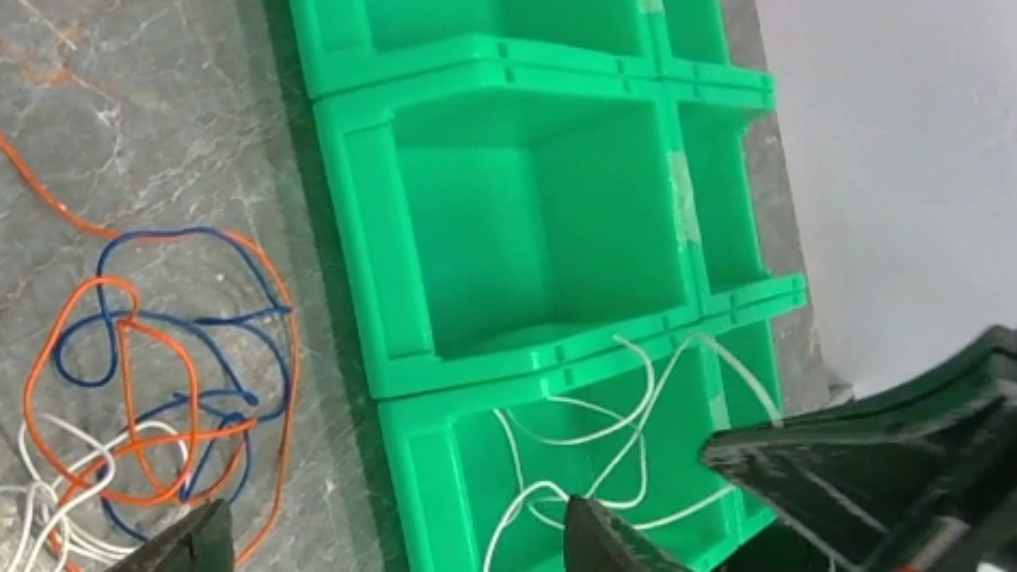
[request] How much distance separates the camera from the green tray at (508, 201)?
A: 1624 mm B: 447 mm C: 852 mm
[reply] B
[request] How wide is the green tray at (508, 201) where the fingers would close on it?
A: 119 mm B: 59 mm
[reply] A
